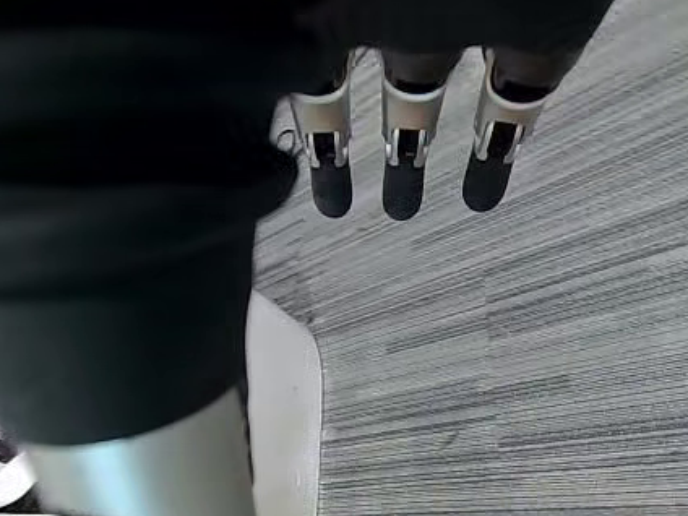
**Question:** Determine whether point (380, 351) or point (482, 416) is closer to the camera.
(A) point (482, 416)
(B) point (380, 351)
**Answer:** A

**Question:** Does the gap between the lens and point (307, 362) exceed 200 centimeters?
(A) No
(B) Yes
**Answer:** A

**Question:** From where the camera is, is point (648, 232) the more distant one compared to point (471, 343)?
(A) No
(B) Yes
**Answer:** A

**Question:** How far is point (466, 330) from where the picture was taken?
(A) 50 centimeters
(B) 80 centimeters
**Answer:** B

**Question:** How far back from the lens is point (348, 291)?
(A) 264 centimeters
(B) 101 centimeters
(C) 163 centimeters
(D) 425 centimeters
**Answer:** B

